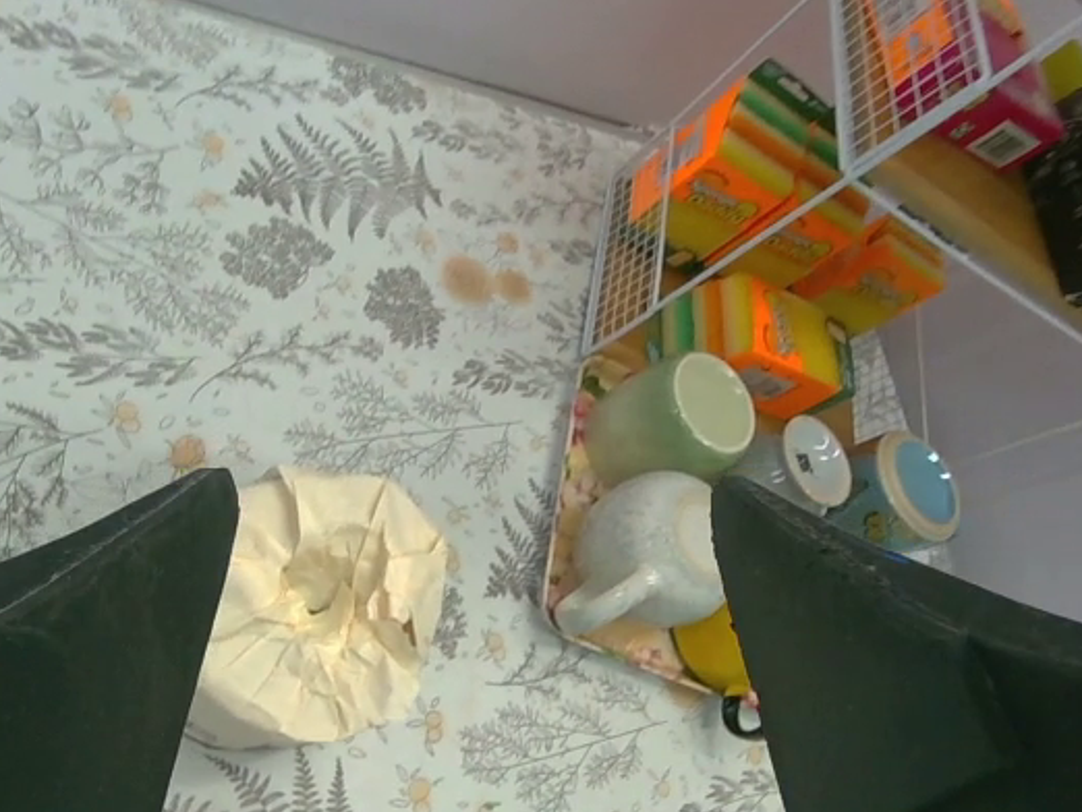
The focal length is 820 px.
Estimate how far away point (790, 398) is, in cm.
65.1
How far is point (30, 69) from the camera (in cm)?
47.7
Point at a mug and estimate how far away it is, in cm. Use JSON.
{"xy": [645, 560], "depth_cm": 47.2}
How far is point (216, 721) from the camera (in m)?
0.319
